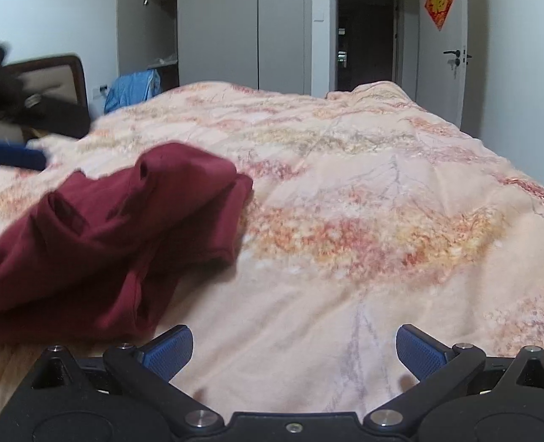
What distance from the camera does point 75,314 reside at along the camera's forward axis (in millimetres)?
162

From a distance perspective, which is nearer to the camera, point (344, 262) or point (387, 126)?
point (344, 262)

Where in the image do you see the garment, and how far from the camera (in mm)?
(114,239), 172 mm

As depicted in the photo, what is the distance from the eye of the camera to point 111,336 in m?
0.162

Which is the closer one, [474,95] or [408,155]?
[408,155]

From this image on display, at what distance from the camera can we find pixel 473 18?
1.807 m

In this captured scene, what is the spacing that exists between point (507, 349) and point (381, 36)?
452.9 cm

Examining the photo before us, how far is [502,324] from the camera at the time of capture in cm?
15.4

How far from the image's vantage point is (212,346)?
17.0cm

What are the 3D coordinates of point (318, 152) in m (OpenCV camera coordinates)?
(0.074, -0.111, 0.497)

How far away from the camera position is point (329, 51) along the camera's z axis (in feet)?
8.330

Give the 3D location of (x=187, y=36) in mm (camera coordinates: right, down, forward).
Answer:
(-861, -1829, 2657)

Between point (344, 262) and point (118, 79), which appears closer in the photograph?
point (344, 262)

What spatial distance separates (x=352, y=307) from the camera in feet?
0.622

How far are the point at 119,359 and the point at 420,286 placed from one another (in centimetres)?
19.4

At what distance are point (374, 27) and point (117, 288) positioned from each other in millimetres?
4570

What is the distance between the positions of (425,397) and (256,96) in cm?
159.0

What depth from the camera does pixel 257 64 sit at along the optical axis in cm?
268.0
